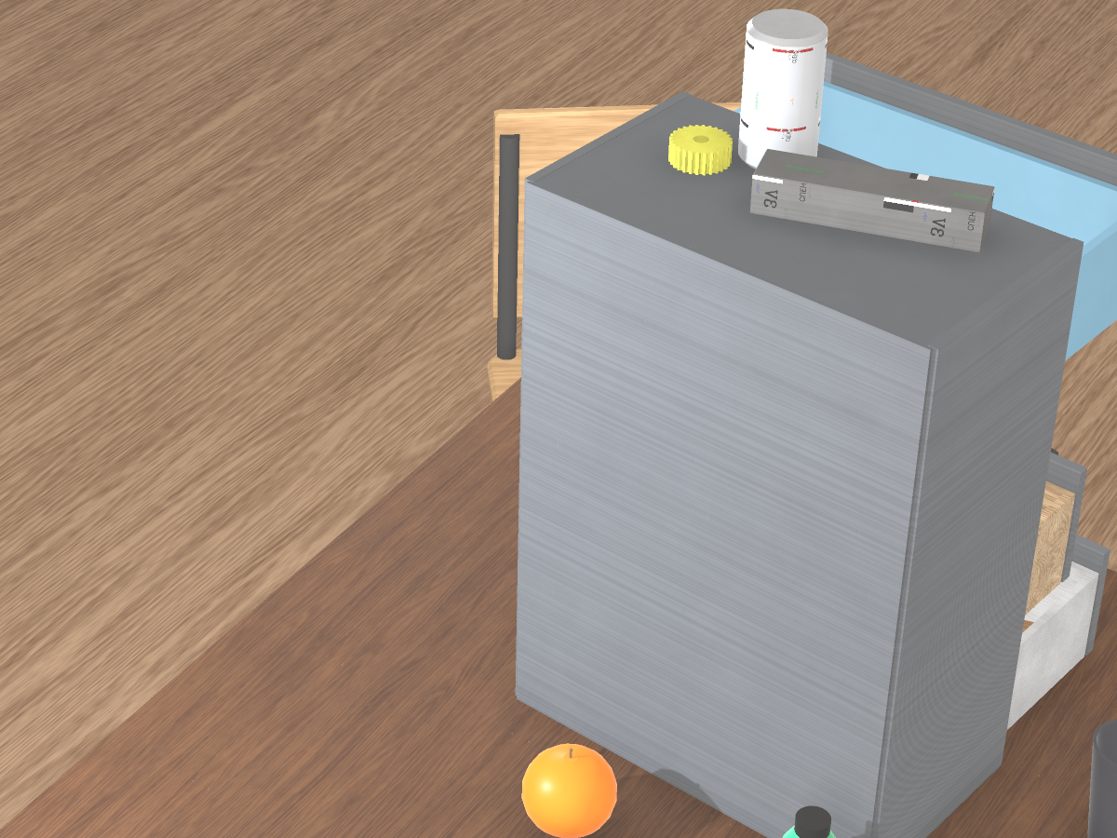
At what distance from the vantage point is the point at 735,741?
7.272 ft

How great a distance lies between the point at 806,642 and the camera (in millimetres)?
2106

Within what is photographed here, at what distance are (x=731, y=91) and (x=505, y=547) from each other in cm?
304.6

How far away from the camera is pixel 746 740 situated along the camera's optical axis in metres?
2.206

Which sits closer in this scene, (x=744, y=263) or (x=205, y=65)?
(x=744, y=263)

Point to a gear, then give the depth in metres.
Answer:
(700,150), 2.101 metres

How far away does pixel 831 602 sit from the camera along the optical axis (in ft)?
6.783

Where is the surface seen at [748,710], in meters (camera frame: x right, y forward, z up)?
(0.163, 2.188, -0.250)

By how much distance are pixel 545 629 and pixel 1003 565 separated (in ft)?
1.404

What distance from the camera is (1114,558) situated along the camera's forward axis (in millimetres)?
4115

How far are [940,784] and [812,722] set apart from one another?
161 mm

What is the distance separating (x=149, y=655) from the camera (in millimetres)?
3853

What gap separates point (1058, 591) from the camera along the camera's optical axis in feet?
7.959

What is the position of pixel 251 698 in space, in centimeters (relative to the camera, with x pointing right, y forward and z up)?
(-28.7, 238.4, -26.1)

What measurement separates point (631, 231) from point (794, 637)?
366 mm

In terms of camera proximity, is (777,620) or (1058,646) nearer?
(777,620)

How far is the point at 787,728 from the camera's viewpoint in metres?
2.166

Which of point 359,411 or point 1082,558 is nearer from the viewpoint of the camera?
point 1082,558
